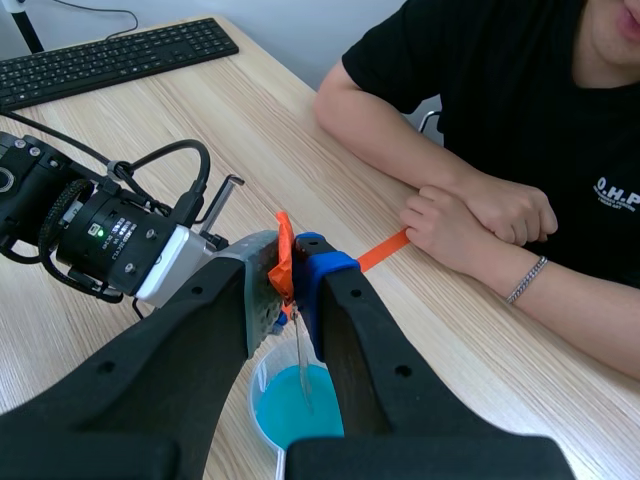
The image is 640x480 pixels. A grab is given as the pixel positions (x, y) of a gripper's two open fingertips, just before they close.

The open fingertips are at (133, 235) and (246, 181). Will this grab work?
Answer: No

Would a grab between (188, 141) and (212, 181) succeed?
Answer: No

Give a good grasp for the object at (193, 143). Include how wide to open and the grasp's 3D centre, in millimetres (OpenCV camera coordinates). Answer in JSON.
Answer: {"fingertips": [[180, 166], [211, 150]], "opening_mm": 28, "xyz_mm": [-100, -61, 299]}

